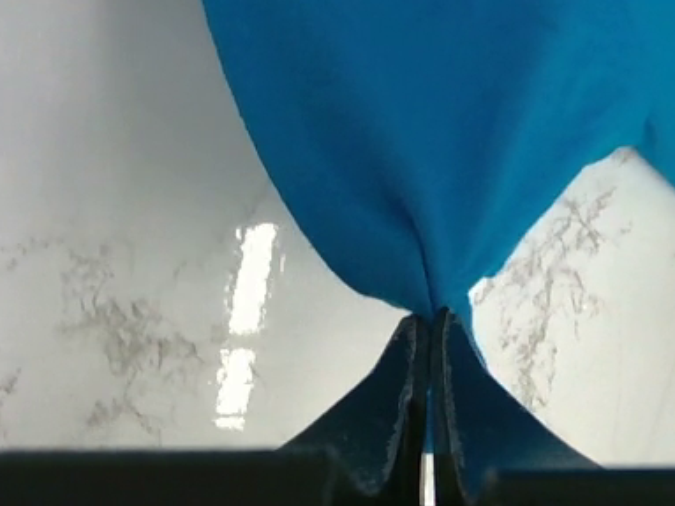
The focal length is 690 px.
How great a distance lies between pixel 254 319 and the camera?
0.787 ft

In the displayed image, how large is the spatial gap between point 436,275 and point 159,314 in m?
0.107

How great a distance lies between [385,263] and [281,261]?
77 millimetres

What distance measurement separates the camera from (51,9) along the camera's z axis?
0.191 m

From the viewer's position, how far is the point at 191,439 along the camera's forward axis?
0.803 feet

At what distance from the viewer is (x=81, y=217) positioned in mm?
210

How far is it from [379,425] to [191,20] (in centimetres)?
15.3

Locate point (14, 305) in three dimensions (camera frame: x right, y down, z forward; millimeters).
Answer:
(-91, 15, 211)

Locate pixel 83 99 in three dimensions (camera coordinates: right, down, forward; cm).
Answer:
(-6.9, -4.2, 20.1)

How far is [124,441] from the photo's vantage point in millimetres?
236

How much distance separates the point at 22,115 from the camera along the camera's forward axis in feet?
0.645

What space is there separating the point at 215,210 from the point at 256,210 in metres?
0.013

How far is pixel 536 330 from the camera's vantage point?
290 mm

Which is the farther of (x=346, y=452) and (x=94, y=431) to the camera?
(x=94, y=431)

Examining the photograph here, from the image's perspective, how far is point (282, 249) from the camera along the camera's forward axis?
235mm

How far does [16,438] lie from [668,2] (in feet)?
0.921

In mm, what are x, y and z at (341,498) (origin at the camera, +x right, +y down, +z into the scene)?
(0, 14, 39)

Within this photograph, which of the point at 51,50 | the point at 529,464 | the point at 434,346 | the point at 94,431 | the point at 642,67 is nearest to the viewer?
the point at 529,464

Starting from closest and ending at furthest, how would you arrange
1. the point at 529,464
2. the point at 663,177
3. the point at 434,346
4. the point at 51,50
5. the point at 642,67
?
the point at 529,464 → the point at 434,346 → the point at 51,50 → the point at 642,67 → the point at 663,177

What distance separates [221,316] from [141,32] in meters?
0.091

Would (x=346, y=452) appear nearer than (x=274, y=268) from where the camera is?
Yes

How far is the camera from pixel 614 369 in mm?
316
